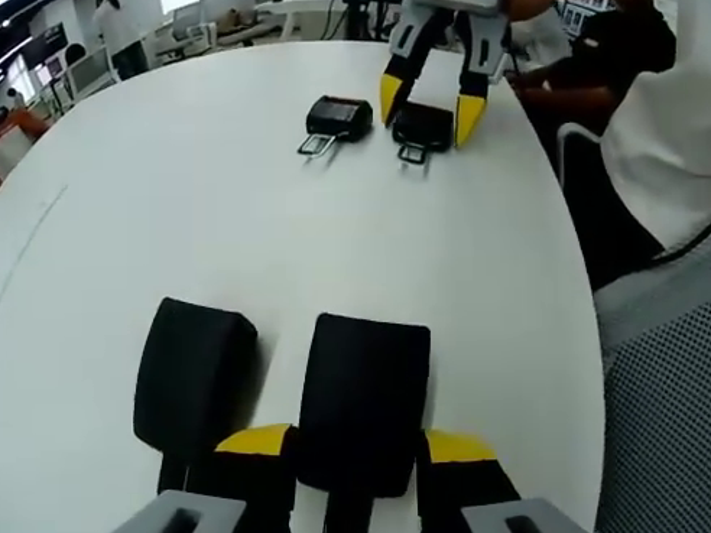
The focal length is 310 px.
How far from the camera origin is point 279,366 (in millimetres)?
139

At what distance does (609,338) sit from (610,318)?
14 mm

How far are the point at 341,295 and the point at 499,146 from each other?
21.4 centimetres

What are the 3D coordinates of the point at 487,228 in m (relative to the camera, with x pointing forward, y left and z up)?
(0.192, -0.089, 0.026)

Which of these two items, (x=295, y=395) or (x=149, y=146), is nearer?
(x=295, y=395)

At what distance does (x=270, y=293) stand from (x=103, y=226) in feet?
0.588

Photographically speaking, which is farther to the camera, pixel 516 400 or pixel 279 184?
pixel 279 184

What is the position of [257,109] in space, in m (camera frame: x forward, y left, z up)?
(0.284, 0.103, 0.169)

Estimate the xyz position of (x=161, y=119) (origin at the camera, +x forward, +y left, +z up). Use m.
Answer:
(0.296, 0.242, 0.190)

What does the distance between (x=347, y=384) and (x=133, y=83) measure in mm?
727

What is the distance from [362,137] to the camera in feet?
0.811

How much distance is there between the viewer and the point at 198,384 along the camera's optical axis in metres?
0.107

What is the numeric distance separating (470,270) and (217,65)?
520mm

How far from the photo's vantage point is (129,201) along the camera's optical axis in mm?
209

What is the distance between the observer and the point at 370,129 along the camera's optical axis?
0.256 metres

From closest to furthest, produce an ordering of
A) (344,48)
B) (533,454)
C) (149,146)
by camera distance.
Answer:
(533,454) → (149,146) → (344,48)

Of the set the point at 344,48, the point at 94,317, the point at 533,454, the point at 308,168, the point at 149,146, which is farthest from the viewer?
the point at 344,48

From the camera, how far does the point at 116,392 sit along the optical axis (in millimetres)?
123

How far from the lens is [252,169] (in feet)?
0.730

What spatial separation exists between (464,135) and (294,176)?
144mm

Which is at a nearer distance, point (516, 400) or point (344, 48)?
point (516, 400)

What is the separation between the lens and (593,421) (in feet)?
0.386

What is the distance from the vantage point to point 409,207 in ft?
0.657
